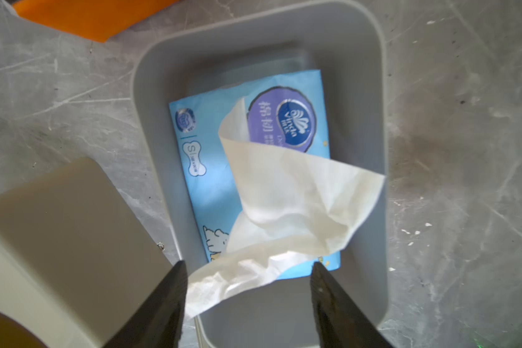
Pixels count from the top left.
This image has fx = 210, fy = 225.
Q: In the gripper's camera frame: up or down to point at the orange carton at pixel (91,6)?
A: Up
Q: Before approaching the blue tissue pack, how far must I move horizontally and vertically to be lined up?
A: Right: 2.4 centimetres, up: 5.7 centimetres
Q: How much reach is still needed along the approach axis to get level with the orange carton?
A: Approx. 8.0 centimetres
Q: Find the depth of the blue tissue pack.
A: Approx. 12.5 centimetres
Q: what's the side-to-side gap from the fingers to the orange carton
A: Left: 8.8 centimetres
